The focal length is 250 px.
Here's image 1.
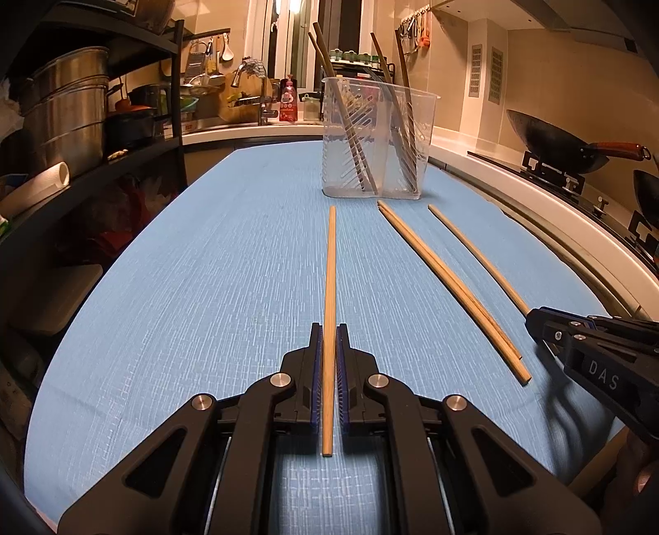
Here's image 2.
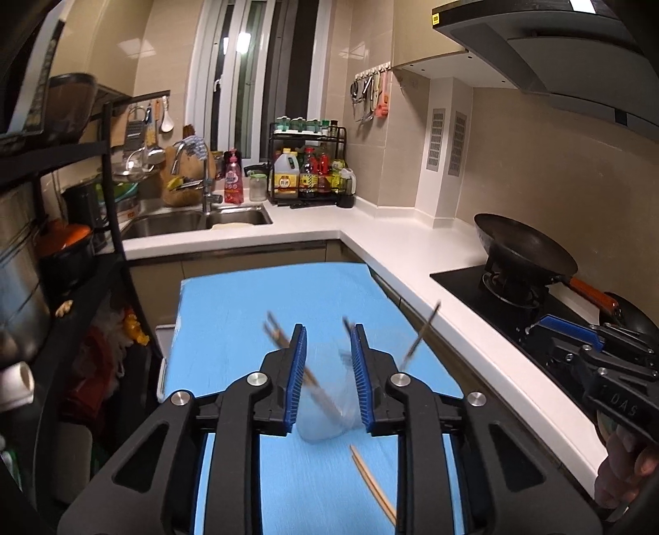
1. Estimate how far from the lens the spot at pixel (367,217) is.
44.3 inches
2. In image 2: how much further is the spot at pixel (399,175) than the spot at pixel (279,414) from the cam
39.1 inches
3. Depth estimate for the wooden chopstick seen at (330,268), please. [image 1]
7.3 inches
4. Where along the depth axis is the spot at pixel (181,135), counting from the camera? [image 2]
39.8 inches
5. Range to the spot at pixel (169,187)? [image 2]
36.0 inches
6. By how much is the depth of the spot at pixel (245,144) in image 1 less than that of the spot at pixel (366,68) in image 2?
5.3 inches
